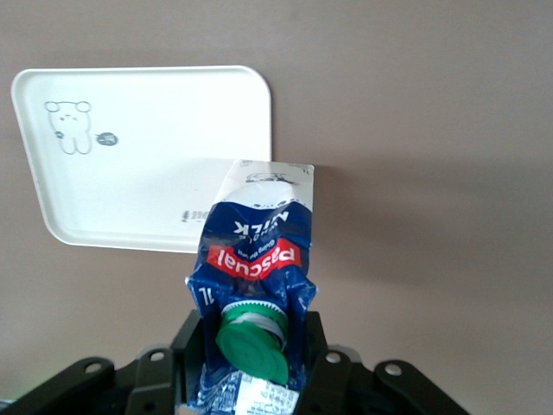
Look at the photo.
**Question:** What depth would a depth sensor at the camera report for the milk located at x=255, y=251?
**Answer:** 15.7 centimeters

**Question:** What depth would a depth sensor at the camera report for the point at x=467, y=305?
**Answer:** 40.9 centimeters

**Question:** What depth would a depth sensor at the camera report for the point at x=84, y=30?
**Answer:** 36.3 centimeters

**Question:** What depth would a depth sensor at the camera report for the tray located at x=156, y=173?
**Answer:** 40.6 centimeters

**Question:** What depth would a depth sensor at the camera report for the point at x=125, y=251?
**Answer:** 45.2 centimeters

